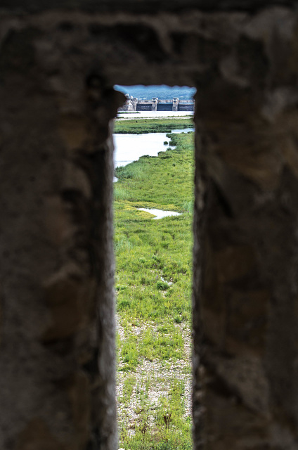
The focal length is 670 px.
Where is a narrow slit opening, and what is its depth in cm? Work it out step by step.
Location: (155, 265)
Endpoints: (152, 448), (155, 88)
Span in pixels = sqrt((155 - 152)**2 + (448 - 88)**2) = 360 px
True span ~ 70.0 cm
Depth = focal length * true span / span in pixels = 670 * 70.0 / 360 = 130.3 cm
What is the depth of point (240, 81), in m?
0.83
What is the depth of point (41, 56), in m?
0.83
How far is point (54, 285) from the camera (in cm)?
83.5
